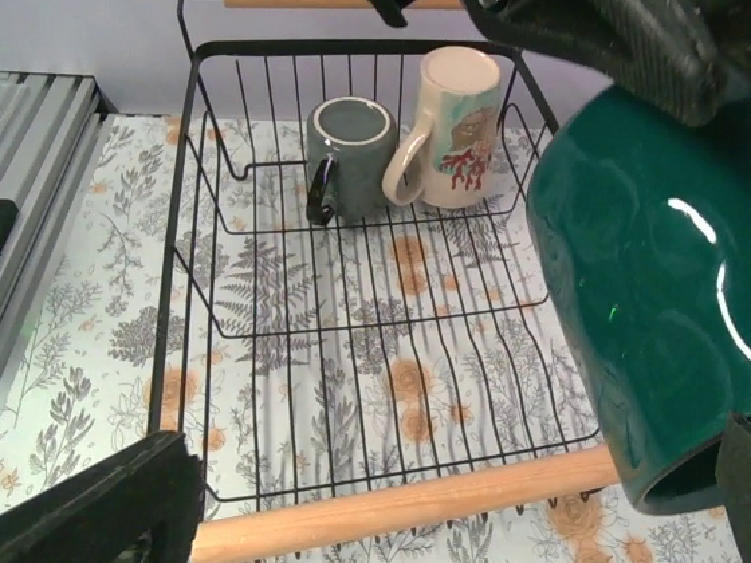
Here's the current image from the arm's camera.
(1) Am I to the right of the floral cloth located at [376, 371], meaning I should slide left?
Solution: Yep
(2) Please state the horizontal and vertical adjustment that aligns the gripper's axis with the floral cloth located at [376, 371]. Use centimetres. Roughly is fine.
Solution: Move the gripper 8 centimetres to the left and 24 centimetres down.
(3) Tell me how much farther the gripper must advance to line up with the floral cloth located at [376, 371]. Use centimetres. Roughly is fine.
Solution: Still 34 centimetres.
